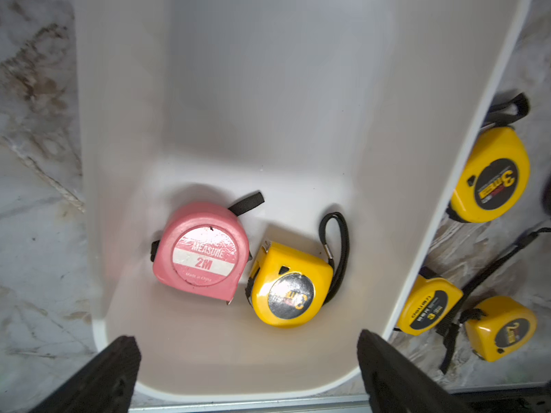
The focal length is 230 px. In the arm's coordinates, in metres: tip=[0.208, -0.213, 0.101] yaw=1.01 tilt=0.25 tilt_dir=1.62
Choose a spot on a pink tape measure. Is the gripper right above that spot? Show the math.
Pink tape measure: at (200, 254)
Going straight down, the gripper lands at: (228, 263)
Error right in the image ≈ -0.018 m
Error up in the image ≈ 0.008 m
Image right, in the arm's axes = (cos(yaw), sin(yaw)) = (cos(1.01), sin(1.01)) = (0.532, 0.847)
Image up, in the arm's axes = (-sin(yaw), cos(yaw)) = (-0.847, 0.532)
Move = error right × image right + error up × image up = -0.018 × (0.532, 0.847) + 0.008 × (-0.847, 0.532) = (-0.016, -0.011) m
Target = tip + move = (0.208, -0.213) + (-0.016, -0.011) = (0.192, -0.224) m
Length of the move = √((-0.016)² + (-0.011)²) = 0.019 m
Lined up (within 0.02 m)? 0.019 < 0.02, so yes
